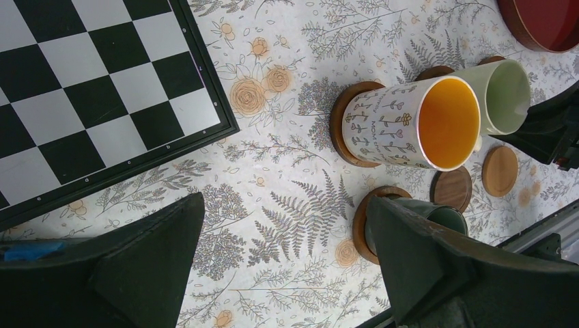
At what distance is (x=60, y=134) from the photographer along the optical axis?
23.5 centimetres

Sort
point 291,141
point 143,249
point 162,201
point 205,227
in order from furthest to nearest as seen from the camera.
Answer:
point 291,141 → point 205,227 → point 162,201 → point 143,249

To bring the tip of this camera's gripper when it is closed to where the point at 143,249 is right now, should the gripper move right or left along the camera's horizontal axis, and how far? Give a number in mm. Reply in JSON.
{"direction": "left", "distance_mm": 42}

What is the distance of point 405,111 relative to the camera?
0.261 meters

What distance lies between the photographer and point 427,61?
41.9cm

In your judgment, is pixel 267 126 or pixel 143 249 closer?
pixel 143 249

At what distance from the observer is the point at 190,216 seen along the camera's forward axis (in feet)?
0.429

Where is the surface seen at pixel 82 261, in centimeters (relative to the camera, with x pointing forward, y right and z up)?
(6.5, -4.7, -2.1)

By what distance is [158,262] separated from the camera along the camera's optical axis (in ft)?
0.321

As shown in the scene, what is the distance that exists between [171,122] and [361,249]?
0.281m

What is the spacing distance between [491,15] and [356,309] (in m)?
0.504

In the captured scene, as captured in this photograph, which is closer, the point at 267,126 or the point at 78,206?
the point at 78,206

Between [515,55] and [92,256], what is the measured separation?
2.137 feet

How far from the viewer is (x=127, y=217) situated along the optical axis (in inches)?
10.98

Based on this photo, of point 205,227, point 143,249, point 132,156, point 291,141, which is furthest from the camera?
point 291,141

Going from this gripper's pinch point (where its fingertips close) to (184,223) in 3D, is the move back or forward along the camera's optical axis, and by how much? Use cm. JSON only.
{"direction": "back", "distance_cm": 2.7}

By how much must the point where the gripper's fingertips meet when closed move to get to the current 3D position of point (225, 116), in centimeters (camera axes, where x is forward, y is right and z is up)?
(13.9, -6.2, 6.8)

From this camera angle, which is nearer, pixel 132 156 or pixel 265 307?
pixel 132 156

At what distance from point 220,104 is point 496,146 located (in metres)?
0.477

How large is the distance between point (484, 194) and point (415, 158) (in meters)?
0.325

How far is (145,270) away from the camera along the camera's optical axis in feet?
0.294

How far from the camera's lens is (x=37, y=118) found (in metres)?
0.228

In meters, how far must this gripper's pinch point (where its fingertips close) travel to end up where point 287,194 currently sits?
0.198

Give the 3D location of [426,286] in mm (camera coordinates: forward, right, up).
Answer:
(90, 42, -37)

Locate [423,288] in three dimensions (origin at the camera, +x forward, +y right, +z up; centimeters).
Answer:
(9.2, 4.2, -3.8)

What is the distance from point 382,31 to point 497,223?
0.402 metres

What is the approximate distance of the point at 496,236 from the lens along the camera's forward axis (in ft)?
1.734
